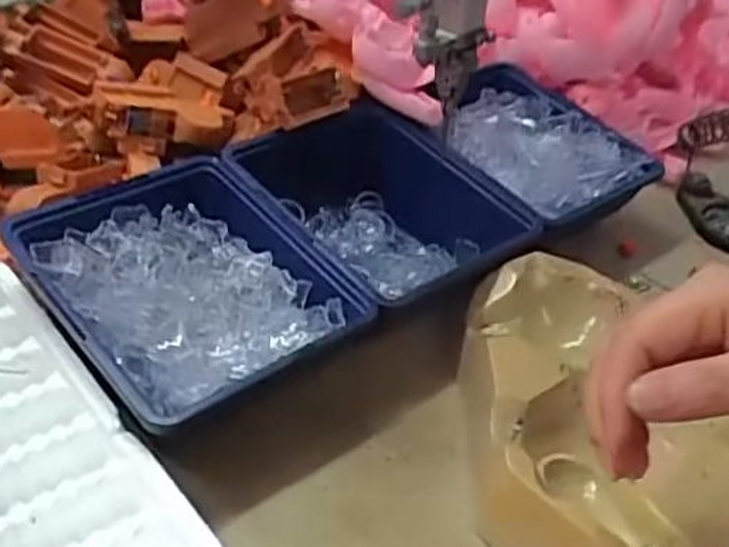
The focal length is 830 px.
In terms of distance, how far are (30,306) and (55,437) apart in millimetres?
95

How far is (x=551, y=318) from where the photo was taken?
49.3 centimetres

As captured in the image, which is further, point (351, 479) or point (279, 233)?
point (279, 233)

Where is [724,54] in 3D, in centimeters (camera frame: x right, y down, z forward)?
(32.9, -20.0, 78.0)

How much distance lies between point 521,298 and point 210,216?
0.196m

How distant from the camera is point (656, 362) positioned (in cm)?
30.2

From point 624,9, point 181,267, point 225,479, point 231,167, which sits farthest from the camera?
point 624,9

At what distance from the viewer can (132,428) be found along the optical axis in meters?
0.385

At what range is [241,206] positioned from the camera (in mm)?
511

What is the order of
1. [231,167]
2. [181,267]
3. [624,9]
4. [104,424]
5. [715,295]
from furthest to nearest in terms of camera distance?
[624,9] > [231,167] > [181,267] > [104,424] > [715,295]

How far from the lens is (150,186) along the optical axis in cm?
50.0

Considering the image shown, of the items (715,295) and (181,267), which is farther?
(181,267)

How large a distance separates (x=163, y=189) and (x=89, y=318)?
0.380 feet

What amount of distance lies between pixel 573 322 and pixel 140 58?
0.435 meters

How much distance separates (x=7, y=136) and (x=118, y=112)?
84 mm

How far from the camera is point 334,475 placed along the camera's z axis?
41.9cm

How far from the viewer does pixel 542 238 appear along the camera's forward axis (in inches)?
21.12

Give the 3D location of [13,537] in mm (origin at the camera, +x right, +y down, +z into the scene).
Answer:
(-150, 113, 346)

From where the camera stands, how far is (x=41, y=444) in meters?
0.381

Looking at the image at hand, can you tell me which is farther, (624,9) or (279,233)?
(624,9)

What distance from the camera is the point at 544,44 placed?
0.642 meters

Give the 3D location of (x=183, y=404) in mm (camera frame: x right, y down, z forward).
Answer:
(-85, 61, 385)

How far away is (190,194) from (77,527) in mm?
225
